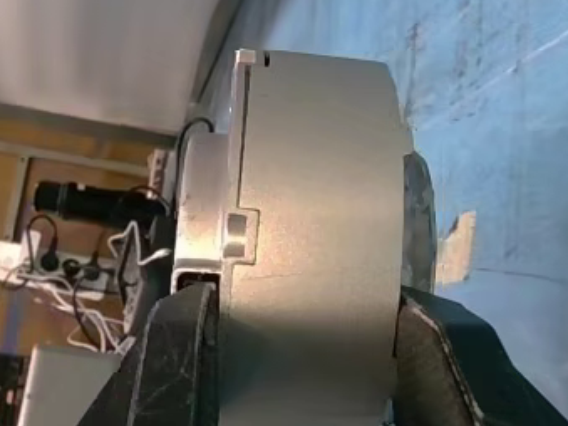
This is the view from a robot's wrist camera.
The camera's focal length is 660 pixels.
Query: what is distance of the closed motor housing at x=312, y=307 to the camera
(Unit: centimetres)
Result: 9.1 centimetres
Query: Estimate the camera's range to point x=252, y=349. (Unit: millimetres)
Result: 91 millimetres
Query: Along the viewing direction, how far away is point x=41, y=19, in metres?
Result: 0.900 metres
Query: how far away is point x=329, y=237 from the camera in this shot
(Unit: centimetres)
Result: 9.2 centimetres
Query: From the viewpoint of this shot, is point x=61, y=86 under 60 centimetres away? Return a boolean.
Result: False
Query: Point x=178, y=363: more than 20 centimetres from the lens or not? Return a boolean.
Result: False
